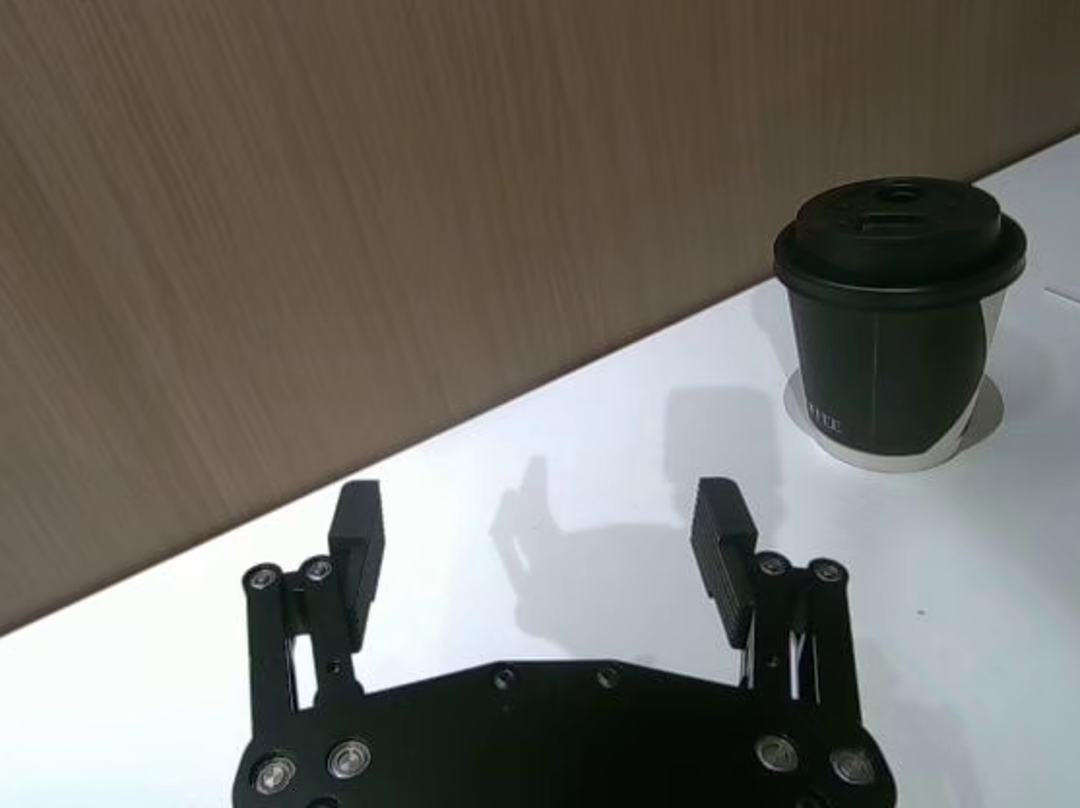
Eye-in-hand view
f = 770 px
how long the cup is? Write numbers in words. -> one hundred twenty-two millimetres
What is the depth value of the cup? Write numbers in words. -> two hundred seventy-two millimetres
